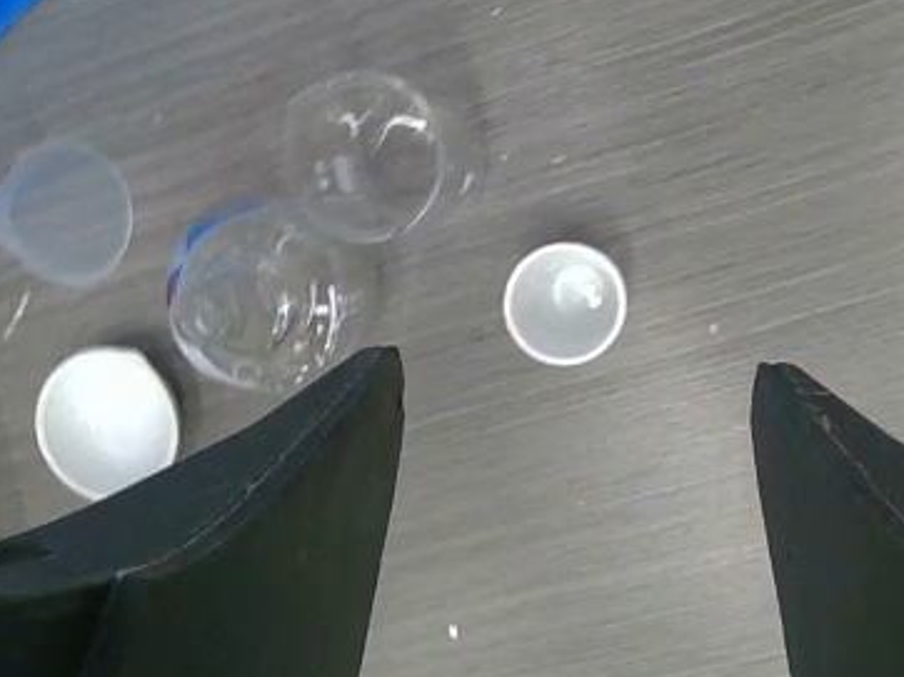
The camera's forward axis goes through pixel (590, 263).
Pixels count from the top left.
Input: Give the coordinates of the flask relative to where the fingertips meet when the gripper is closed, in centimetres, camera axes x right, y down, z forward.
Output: -8.8, -6.3, 25.1
